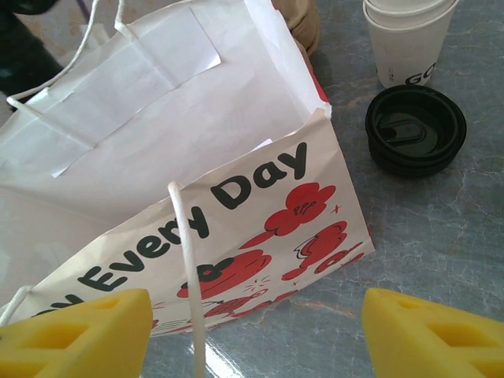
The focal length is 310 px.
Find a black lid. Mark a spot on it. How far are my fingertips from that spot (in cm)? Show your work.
Where the fingertips would meet: pixel (256, 302), depth ≈ 9.3 cm
Black lid: pixel (415, 126), depth ≈ 31.2 cm
Forward = object depth - fingertip depth = 31.2 - 9.3 = 21.9 cm
Right of the fingertips ≈ 16.3 cm
Down from the fingertips ≈ -9.6 cm
Total distance = √(forward² + right² + down²) = √(21.9² + 16.3² + (-9.6)²) = 28.9 cm
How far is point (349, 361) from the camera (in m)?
0.295
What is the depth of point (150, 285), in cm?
15.1
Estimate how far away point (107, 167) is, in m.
0.228
